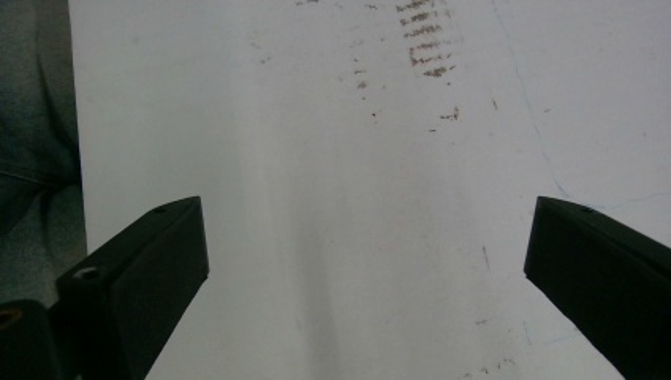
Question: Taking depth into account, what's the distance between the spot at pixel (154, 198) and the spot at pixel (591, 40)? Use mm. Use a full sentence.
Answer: The straight-line distance between the spot at pixel (154, 198) and the spot at pixel (591, 40) is 332 millimetres.

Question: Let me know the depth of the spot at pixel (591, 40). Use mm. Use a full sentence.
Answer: As far as I can tell, the spot at pixel (591, 40) is 260 millimetres from the camera.

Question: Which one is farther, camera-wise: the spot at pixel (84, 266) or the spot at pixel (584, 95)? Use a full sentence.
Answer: Of the spot at pixel (84, 266) and the spot at pixel (584, 95), the one sitting further away is the spot at pixel (584, 95).

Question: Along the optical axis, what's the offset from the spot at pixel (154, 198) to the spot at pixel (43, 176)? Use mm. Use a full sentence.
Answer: How much farther the spot at pixel (43, 176) is than the spot at pixel (154, 198) from the camera: 122 millimetres.

